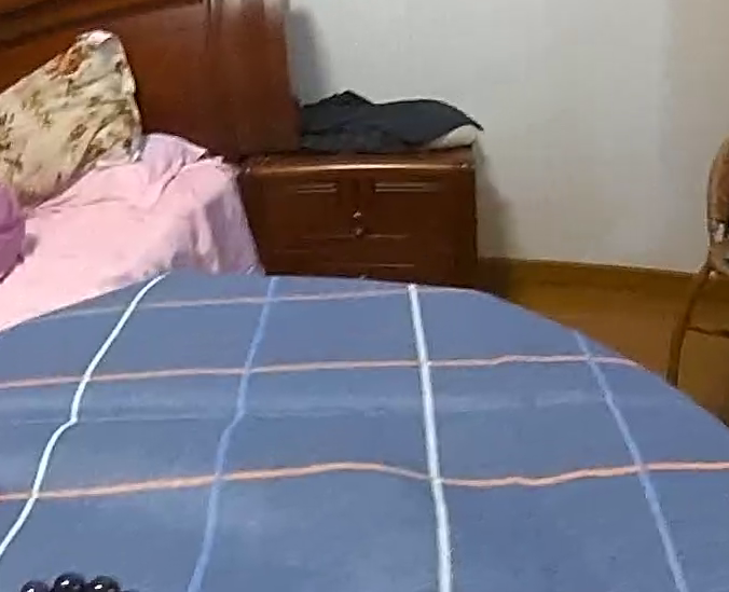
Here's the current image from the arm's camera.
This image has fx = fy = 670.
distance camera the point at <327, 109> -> 170 cm
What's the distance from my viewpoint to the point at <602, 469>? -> 26 cm
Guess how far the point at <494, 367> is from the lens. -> 34 cm
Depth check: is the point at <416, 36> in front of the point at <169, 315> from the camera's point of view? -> no
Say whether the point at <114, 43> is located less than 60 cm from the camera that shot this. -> no
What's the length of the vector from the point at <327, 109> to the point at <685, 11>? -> 106 cm
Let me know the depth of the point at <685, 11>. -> 157 cm
